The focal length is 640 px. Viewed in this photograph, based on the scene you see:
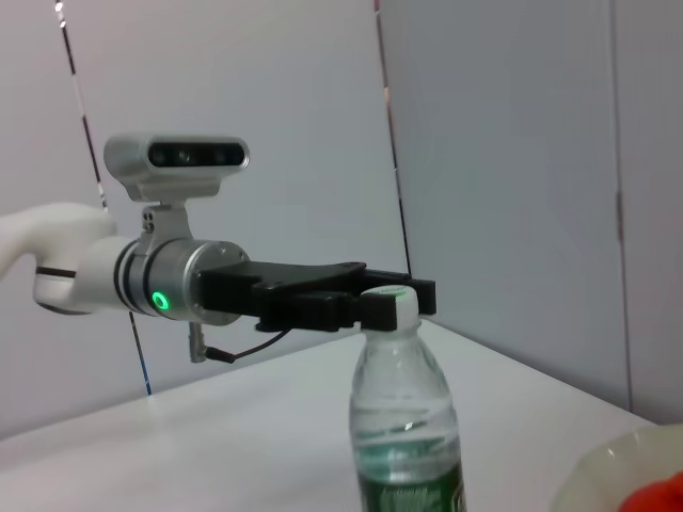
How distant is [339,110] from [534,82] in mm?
323

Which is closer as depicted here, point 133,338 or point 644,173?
point 644,173

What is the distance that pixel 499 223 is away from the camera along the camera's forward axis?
0.767 metres

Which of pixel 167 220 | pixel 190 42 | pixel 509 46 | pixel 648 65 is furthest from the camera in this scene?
pixel 190 42

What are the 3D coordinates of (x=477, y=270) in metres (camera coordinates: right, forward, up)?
(0.166, 0.834, -0.017)

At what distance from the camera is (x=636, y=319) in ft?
2.011

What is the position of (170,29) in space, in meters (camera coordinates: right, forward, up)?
(-0.220, 0.803, 0.281)

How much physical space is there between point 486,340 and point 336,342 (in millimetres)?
217

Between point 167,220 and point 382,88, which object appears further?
point 382,88

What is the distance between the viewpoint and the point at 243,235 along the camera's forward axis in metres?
0.876

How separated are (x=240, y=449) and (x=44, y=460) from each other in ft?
0.741

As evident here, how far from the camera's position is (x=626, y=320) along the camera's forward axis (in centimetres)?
62.3

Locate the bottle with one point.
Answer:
[406,426]

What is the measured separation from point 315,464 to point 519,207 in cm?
35.4

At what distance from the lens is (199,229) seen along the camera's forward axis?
2.791 ft

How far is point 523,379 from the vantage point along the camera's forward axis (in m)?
0.736

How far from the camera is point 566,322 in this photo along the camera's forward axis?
704 mm

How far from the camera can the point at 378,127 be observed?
0.941m
